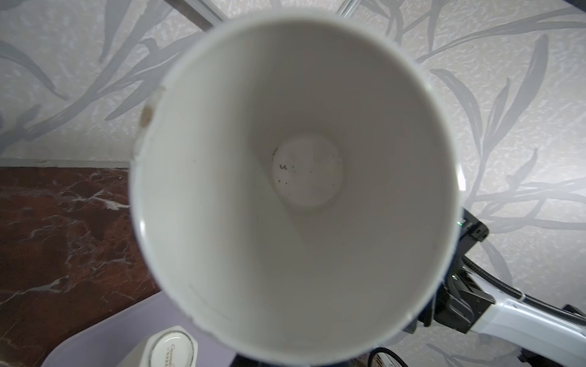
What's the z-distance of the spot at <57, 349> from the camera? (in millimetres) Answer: Around 243 millimetres.
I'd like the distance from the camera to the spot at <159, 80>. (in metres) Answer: 0.460 metres, roughly.
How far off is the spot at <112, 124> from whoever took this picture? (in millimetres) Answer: It's about 452 millimetres away.
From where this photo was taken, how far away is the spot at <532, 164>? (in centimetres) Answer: About 53.1 centimetres from the camera.
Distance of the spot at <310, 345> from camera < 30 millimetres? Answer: No
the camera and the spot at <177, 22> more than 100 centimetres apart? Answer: No
